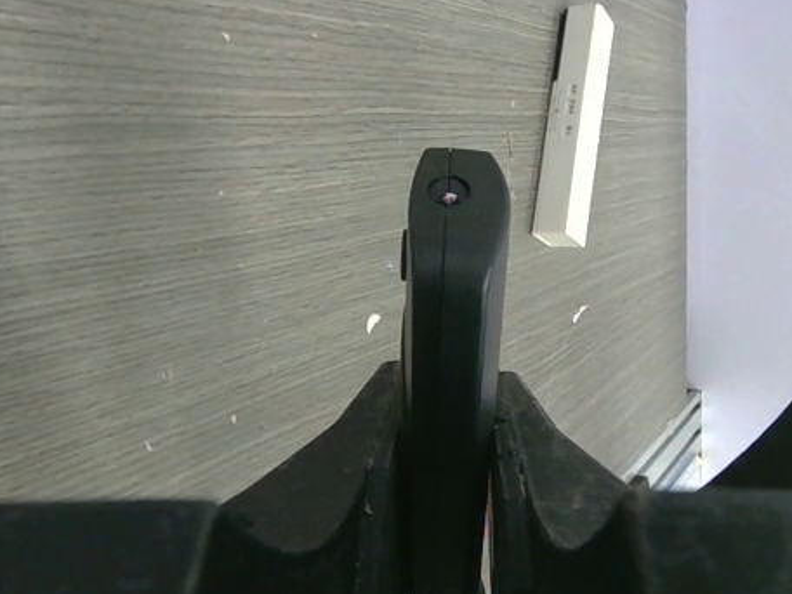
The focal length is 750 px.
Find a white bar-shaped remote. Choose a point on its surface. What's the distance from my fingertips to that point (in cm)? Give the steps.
Where the fingertips would meet: at (442, 379), depth ≈ 14.9 cm
White bar-shaped remote: at (579, 89), depth ≈ 46.0 cm
Ahead = object depth - fingertip depth = 46.0 - 14.9 = 31.1 cm
Right of the fingertips ≈ 7.7 cm
Down from the fingertips ≈ -13.9 cm
Straight-line distance = √(ahead² + right² + down²) = √(31.1² + 7.7² + (-13.9)²) = 34.9 cm
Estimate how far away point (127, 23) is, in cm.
22.1
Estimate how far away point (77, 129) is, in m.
0.21
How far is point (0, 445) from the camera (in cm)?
19.5
